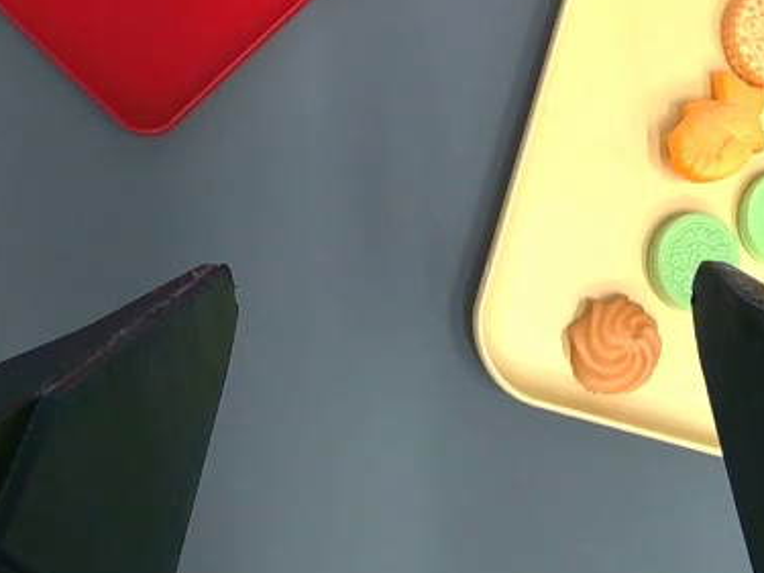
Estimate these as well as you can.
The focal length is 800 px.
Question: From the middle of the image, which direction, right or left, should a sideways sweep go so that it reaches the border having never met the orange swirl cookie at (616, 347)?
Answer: left

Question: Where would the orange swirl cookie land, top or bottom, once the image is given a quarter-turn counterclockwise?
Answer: top

